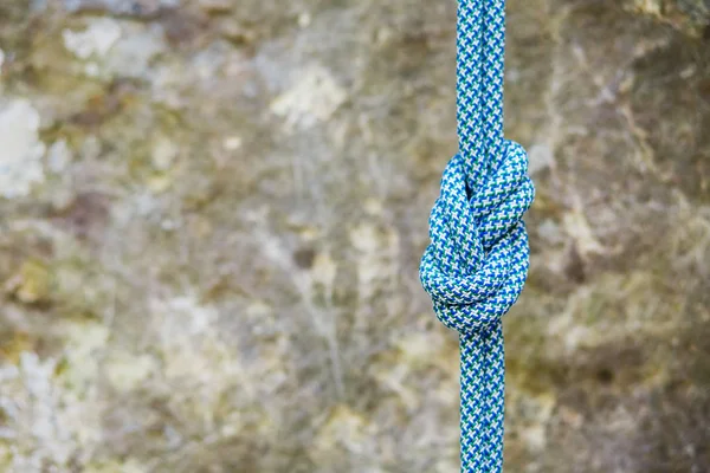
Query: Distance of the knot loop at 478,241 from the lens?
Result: roughly 19.9 inches
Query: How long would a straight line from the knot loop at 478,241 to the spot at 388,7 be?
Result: roughly 8.3 inches
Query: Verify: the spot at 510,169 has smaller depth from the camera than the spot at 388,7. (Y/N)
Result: Y
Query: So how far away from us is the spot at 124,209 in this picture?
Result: roughly 26.2 inches
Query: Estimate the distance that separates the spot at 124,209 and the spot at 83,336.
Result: roughly 3.0 inches
